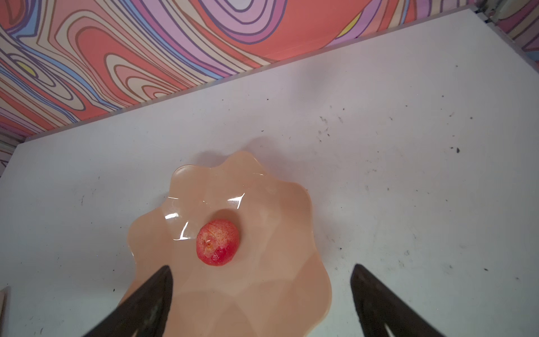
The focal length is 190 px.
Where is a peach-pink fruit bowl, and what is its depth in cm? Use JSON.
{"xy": [262, 291], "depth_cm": 23.4}
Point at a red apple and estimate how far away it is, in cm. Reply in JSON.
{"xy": [218, 242], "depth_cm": 23.5}
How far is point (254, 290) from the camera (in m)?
0.24
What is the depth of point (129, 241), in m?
0.25
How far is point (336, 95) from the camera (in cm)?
34.0
